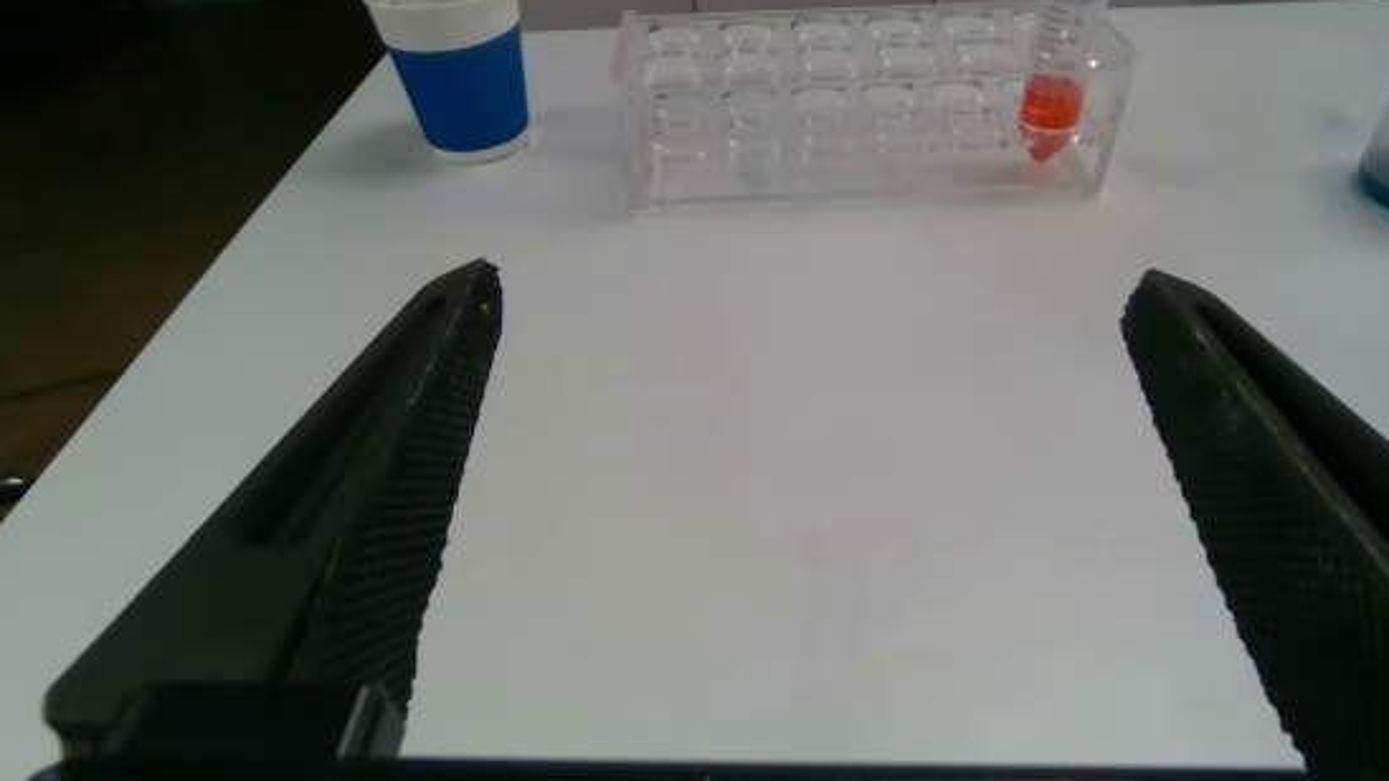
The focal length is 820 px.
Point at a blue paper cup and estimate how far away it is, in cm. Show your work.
Position in the image: (422, 8)
Opposite edges: (397, 66), (521, 55)
Size in the image = √((521 - 397)² + (66 - 55)²) = 124 px
True size ≈ 6.3 cm
Distance from the camera = focal length · true size / size in the image = 820 · 6.3 / 124 = 41.7 cm
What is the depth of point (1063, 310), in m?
0.35
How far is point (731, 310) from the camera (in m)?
0.35
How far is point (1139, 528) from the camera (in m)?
0.26
